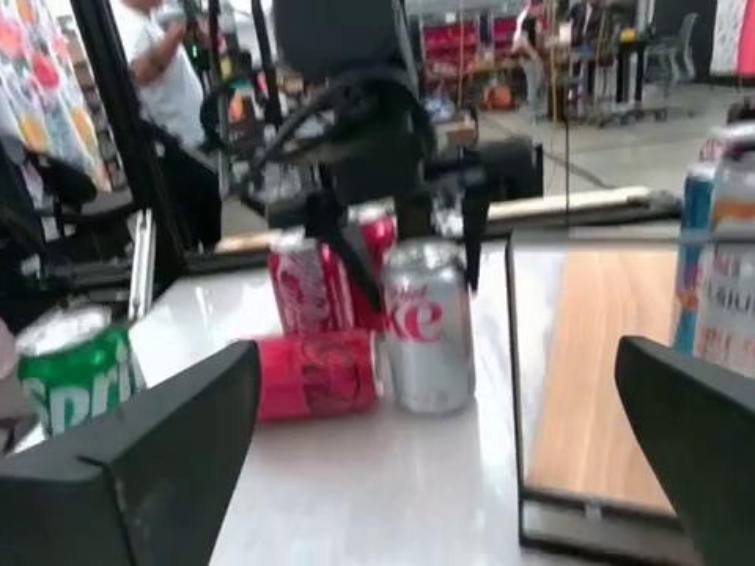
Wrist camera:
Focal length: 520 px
- Suppose each object is pasted where the other one was. Is the green can at [79, 371] now to the left or right of the red Coca-Cola can at [305, 266]?
Options: left | right
- right
- A stop to keep the red Coca-Cola can at [305, 266] from being dragged toward the gripper should go on which side of the red Coca-Cola can at [305, 266], right or left, in the camera's view?
Options: left | right
- right
- If this image were a map with north pointing down, which of the green can at [79, 371] or the red Coca-Cola can at [305, 266] would lie further north?
Options: the green can | the red Coca-Cola can
- the green can
- From the camera's view, which of the two is not the rightmost: the green can at [79, 371] or the silver can at [428, 316]?
Options: the green can | the silver can
- the green can
